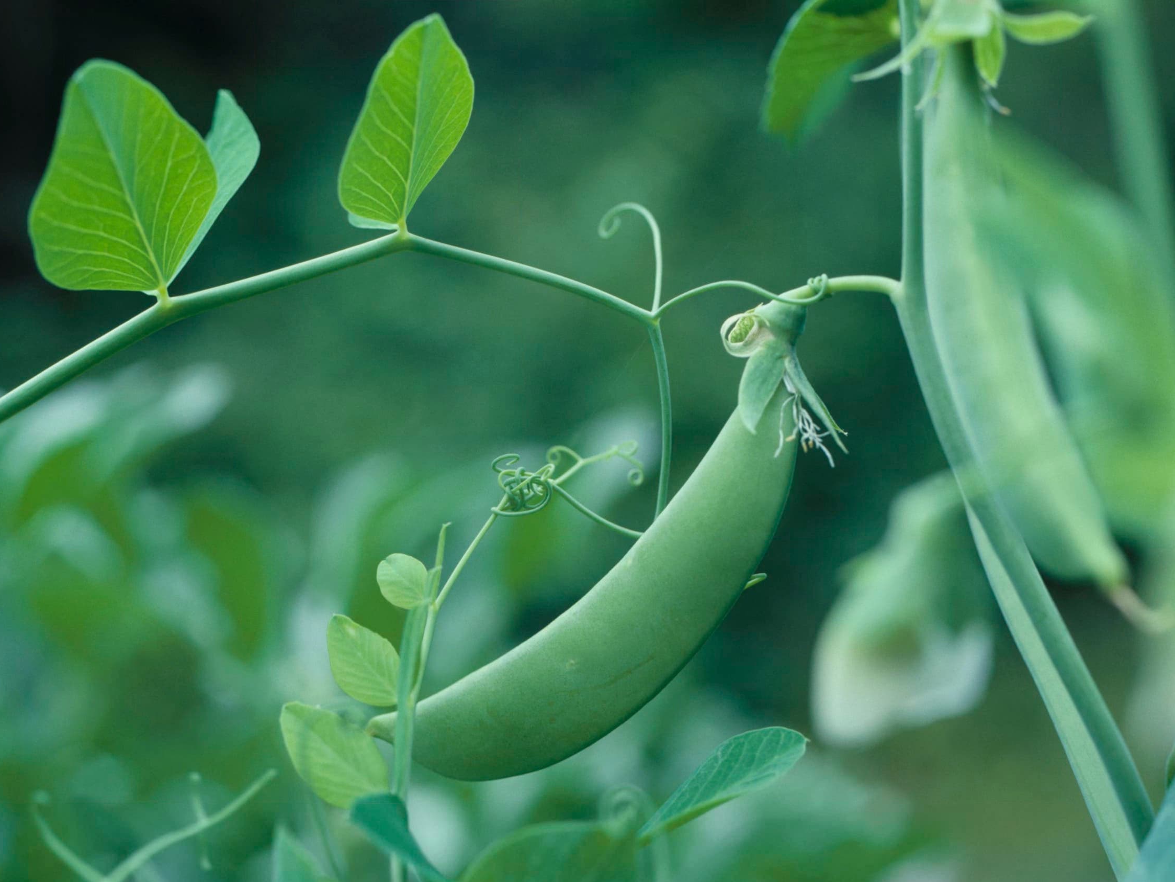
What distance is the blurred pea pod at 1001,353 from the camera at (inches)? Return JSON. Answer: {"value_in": 6.8}
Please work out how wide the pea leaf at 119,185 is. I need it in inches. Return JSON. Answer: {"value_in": 1.0}
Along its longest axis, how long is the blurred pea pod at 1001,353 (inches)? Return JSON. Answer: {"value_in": 2.5}
